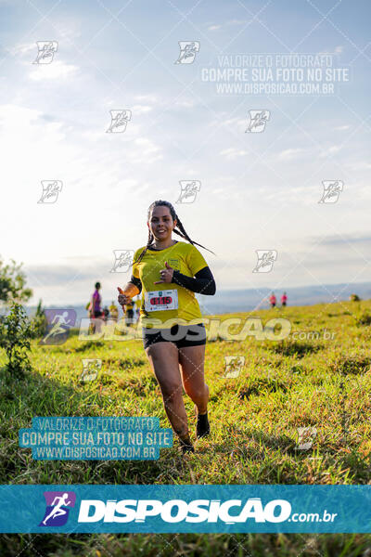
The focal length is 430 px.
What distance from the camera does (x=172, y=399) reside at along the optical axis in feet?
13.0

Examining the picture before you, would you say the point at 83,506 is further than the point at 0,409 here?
No

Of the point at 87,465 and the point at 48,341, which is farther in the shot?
the point at 48,341

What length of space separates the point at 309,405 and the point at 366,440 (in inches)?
34.2

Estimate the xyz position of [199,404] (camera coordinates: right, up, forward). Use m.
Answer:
(0.15, -1.27, 4.30)

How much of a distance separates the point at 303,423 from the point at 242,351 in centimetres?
350

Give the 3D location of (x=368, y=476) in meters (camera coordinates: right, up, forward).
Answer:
(1.39, -1.50, 3.23)

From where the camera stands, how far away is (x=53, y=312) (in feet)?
40.3

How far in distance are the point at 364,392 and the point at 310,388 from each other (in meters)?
0.63

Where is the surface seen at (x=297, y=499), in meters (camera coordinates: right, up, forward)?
(0.77, -1.51, 2.91)

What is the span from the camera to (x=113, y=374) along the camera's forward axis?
22.3 ft

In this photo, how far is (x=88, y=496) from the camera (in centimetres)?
332

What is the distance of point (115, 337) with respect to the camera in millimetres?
12258

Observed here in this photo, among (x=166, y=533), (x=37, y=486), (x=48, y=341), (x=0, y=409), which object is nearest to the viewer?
(x=166, y=533)

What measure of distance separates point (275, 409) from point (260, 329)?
17.0ft

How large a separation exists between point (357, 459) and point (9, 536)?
2.67m

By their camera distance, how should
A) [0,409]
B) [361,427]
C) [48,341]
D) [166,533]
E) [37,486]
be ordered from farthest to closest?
[48,341] > [0,409] > [361,427] > [37,486] > [166,533]

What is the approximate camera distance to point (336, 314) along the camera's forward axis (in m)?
12.2

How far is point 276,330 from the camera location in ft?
33.3

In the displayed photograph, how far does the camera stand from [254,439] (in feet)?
13.1

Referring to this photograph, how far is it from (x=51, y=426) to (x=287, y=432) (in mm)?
2504

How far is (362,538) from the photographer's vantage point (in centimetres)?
252

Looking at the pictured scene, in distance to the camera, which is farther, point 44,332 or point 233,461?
point 44,332
